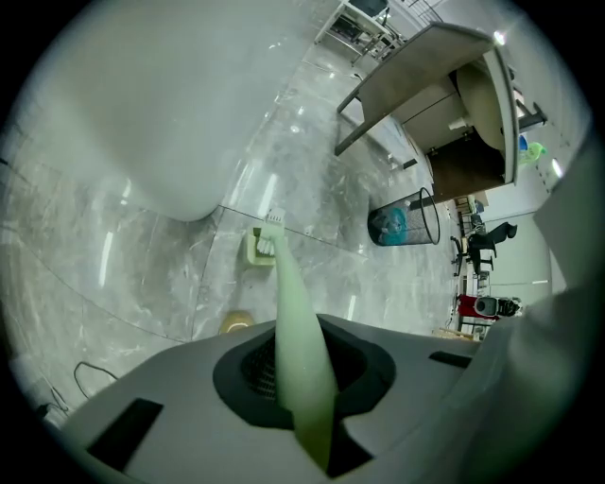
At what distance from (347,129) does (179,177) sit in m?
0.90

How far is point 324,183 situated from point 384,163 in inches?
24.40

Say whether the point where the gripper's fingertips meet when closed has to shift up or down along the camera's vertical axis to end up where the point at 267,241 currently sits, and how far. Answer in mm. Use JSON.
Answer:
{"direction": "up", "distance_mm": 57}

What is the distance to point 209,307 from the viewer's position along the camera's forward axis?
334 millimetres

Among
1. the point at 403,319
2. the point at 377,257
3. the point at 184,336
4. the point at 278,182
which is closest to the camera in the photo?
the point at 184,336

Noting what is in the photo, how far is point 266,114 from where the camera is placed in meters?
0.46

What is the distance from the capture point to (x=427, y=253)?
3.374 ft

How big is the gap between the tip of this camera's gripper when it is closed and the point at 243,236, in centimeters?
34.6

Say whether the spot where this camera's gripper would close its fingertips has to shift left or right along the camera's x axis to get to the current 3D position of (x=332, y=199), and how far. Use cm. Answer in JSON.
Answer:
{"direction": "right", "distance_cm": 11.2}

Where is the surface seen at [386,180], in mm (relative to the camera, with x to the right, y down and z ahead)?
(532, -404, 794)

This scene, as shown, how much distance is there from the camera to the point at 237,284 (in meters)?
0.38

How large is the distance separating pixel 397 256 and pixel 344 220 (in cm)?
45.8

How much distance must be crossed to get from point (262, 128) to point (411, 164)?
46.83 inches

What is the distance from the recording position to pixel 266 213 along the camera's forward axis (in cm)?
43.2

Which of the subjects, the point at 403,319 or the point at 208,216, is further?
the point at 403,319

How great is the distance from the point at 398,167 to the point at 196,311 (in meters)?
1.45

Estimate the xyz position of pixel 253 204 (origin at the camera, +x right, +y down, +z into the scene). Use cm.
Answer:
(-14.9, -11.9, 41.7)

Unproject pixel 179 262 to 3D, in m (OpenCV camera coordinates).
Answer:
(-0.330, 0.051, 0.311)

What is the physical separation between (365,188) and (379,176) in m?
0.21

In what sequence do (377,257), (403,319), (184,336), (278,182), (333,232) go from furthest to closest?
(403,319) → (377,257) → (333,232) → (278,182) → (184,336)

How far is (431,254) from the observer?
1.09m

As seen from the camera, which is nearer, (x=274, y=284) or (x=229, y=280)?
(x=229, y=280)

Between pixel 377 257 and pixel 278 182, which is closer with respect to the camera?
pixel 278 182

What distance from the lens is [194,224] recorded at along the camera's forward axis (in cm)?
33.9

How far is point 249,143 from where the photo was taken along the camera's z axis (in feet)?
1.38

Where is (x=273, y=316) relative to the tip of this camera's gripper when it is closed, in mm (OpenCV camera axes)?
(-98, 173, 302)

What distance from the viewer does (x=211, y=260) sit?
13.87 inches
